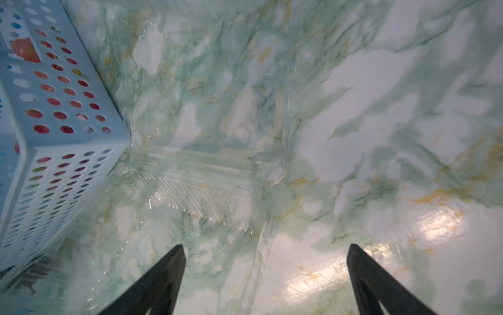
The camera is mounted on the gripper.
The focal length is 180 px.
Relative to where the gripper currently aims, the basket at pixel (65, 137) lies 7.1 in left and 1.1 in up.
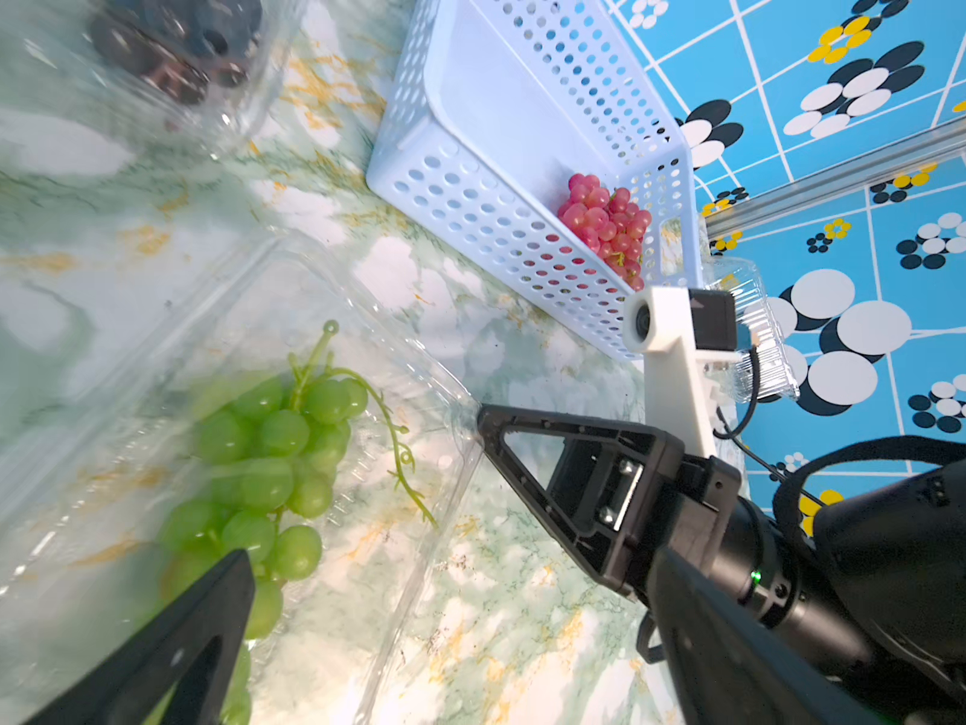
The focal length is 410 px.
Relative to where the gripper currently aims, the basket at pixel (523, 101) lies 3.1 in right and 4.1 in up.
